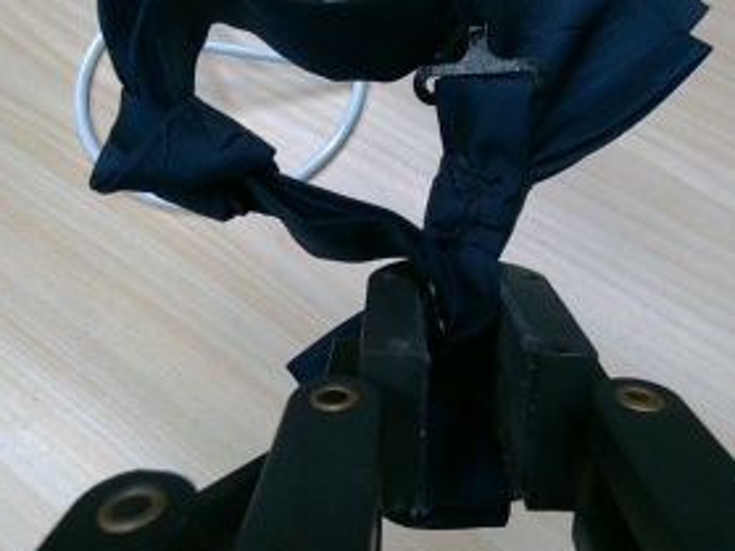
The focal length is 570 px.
Input: Need the closer of point (620,1) and point (607,267) to the camera.
Output: Point (620,1)
Input: Compute the depth of the small metal clasp at (475,61) in camera coordinates.
Output: 91 millimetres
Input: Is point (75,14) farther from the camera than point (712,196), or is it the other way around?
Output: Point (75,14)
Input: Estimate how far from the lens point (696,217) is.
Output: 235 millimetres
Input: In the actual world, point (607,267) is how far from point (356,109)?
Output: 130 millimetres
Input: Quick sanity check: point (591,180) more than 600 millimetres out from the camera? Reply YES or NO.
Output: NO
Input: Point (356,109) — depth?
Output: 260 millimetres
Input: Calculate the distance from point (620,1) to the small metal clasp at (475,61).
Output: 24 millimetres
